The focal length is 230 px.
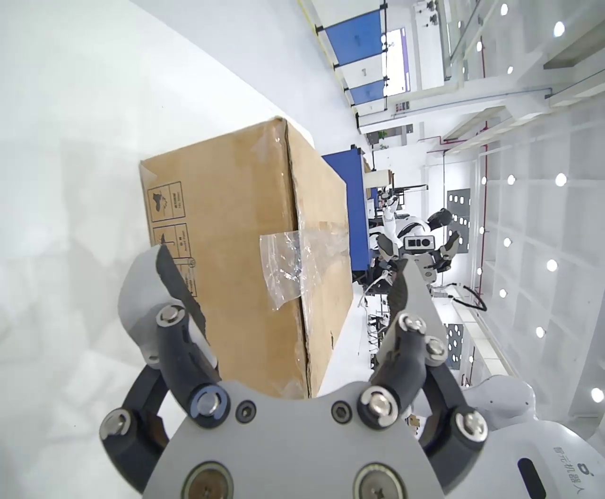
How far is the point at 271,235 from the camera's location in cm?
16.6

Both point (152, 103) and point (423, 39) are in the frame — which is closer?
point (152, 103)

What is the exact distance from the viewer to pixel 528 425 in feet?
1.275

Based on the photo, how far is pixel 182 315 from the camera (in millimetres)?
82

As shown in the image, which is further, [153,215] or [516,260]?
[516,260]

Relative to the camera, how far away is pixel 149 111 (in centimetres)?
23.5

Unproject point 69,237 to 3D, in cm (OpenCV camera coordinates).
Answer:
(-17.4, -1.3, 16.6)

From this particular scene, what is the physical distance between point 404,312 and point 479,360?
778.7cm

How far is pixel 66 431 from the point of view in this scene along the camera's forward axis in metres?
0.149

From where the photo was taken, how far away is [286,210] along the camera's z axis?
16.5cm

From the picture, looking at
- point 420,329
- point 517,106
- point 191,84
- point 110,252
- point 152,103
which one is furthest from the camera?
point 517,106

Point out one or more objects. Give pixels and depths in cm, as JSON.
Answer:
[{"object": "box", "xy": [227, 227], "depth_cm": 18.5}]

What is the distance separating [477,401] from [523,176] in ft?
22.256

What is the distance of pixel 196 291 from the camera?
206 millimetres

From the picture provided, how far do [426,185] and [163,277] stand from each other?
788.7cm

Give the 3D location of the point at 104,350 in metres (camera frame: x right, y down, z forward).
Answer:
(-0.160, 0.081, 0.182)

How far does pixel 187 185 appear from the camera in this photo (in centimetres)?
19.5

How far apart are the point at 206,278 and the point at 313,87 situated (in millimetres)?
3946
